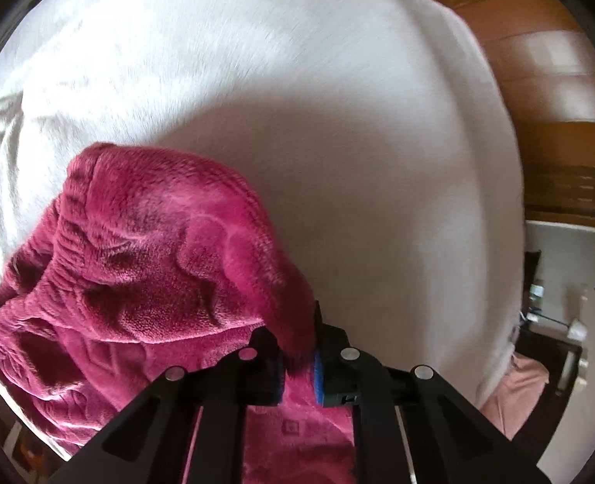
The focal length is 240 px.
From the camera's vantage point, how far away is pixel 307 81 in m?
0.12

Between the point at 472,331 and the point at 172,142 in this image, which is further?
the point at 472,331

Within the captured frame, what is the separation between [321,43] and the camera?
0.12 m

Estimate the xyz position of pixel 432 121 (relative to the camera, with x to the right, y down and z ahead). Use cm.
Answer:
(11.8, -10.6, 16.5)

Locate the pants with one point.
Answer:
(154, 254)

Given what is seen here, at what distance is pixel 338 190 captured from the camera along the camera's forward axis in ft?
0.49

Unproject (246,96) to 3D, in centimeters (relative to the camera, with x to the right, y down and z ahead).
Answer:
(-3.0, -8.5, 11.9)

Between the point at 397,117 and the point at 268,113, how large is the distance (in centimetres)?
9.7

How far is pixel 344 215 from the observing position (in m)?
0.15

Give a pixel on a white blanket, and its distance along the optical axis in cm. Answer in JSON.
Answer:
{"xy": [340, 146], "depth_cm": 14.3}

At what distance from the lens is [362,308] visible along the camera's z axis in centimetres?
17.0

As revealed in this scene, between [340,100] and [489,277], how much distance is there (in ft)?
0.96

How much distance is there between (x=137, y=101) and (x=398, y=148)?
0.18m

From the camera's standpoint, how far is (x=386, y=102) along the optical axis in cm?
14.6

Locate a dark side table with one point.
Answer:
(549, 351)

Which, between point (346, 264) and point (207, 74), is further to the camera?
point (346, 264)

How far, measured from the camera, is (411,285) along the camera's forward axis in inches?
7.22

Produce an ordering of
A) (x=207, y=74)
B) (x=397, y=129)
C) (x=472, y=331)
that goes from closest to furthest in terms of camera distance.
(x=207, y=74), (x=397, y=129), (x=472, y=331)

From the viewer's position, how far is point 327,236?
151 mm

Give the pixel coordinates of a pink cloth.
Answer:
(514, 394)

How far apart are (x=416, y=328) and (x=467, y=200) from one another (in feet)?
0.46
